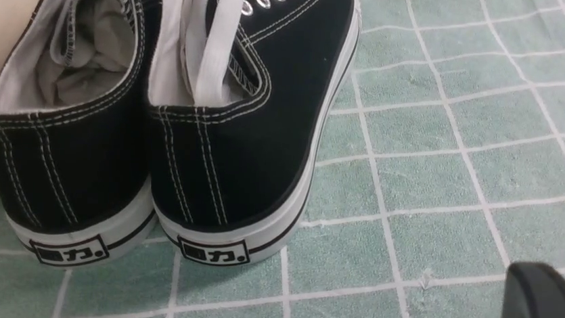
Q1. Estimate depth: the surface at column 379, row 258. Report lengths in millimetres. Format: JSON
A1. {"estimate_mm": 270}

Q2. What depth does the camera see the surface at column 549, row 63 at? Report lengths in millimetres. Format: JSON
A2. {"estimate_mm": 361}

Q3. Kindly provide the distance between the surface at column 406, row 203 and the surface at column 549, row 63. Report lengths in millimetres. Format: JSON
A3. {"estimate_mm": 144}

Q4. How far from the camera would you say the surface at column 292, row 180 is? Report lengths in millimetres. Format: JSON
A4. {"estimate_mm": 258}

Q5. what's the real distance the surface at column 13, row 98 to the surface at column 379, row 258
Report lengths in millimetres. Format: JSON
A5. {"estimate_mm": 169}

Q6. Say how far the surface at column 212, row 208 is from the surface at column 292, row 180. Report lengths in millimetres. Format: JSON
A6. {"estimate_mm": 36}

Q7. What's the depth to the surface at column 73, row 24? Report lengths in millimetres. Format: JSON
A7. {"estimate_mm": 276}

